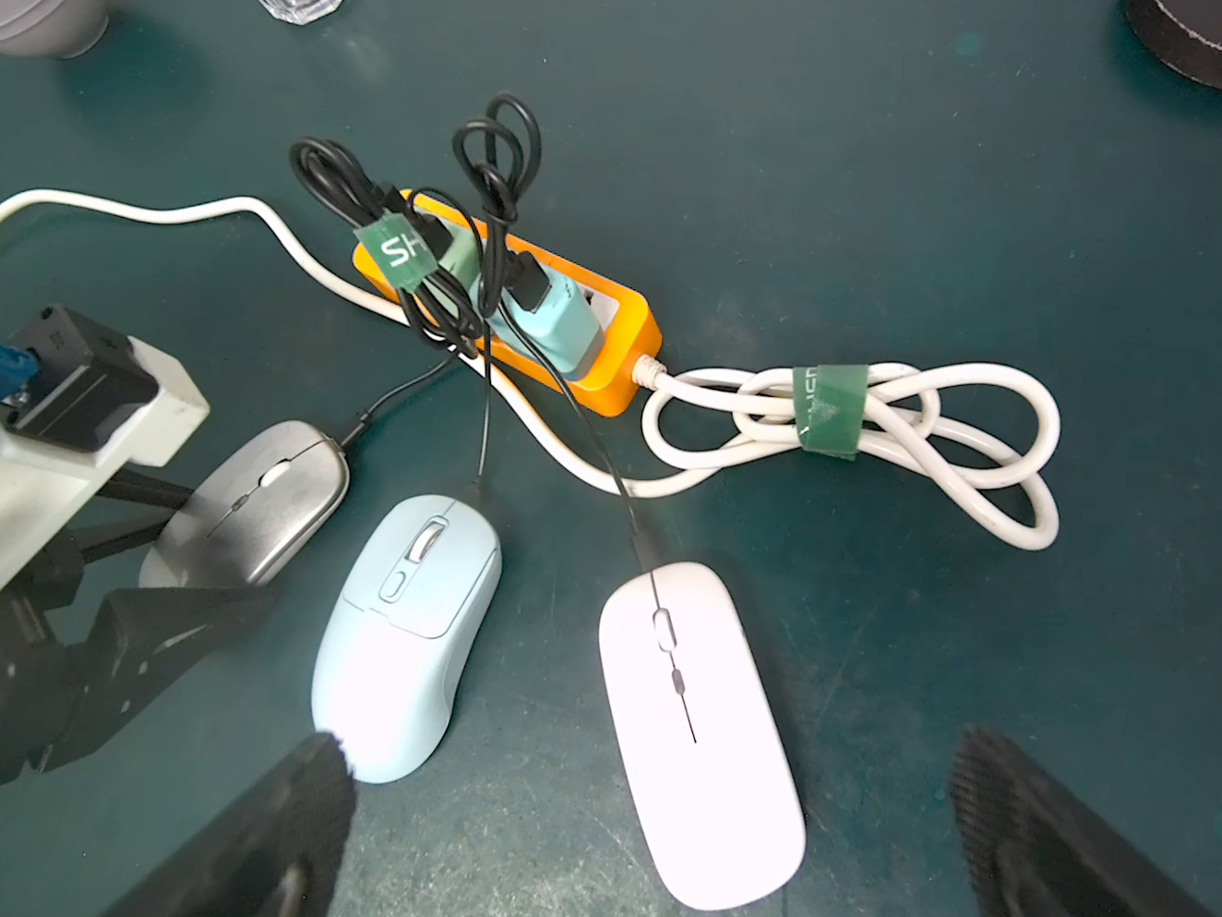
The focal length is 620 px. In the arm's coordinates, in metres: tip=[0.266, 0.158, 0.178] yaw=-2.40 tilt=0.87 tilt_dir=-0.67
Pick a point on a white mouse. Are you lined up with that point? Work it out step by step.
White mouse: pixel (707, 768)
Where the gripper would land, going straight down: (718, 724)
Error right in the image ≈ -0.005 m
Error up in the image ≈ -0.014 m
Image right, in the arm's axes = (cos(yaw), sin(yaw)) = (cos(-2.40), sin(-2.40)) = (-0.737, -0.675)
Image up, in the arm's axes = (-sin(yaw), cos(yaw)) = (0.675, -0.737)
Move = error right * image right + error up * image up = -0.005 * (-0.737, -0.675) + (-0.014) * (0.675, -0.737) = (-0.006, 0.014) m
New position = tip + move = (0.266, 0.158) + (-0.006, 0.014) = (0.260, 0.172) m
Distance to move = sqrt((-0.006)^2 + 0.014^2) = 0.015 m
Lined up (within 0.02 m)? 0.015 < 0.02, so yes
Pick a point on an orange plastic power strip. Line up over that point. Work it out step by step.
Orange plastic power strip: pixel (602, 388)
Where the gripper would land, going straight down: (718, 724)
Error right in the image ≈ -0.047 m
Error up in the image ≈ 0.127 m
Image right, in the arm's axes = (cos(yaw), sin(yaw)) = (cos(-2.40), sin(-2.40)) = (-0.737, -0.675)
Image up, in the arm's axes = (-sin(yaw), cos(yaw)) = (0.675, -0.737)
Move = error right * image right + error up * image up = -0.047 * (-0.737, -0.675) + 0.127 * (0.675, -0.737) = (0.120, -0.062) m
New position = tip + move = (0.266, 0.158) + (0.120, -0.062) = (0.386, 0.096) m
Distance to move = sqrt(0.120^2 + (-0.062)^2) = 0.135 m
Already lined up (within 0.02 m)? 0.135 >= 0.02, so no
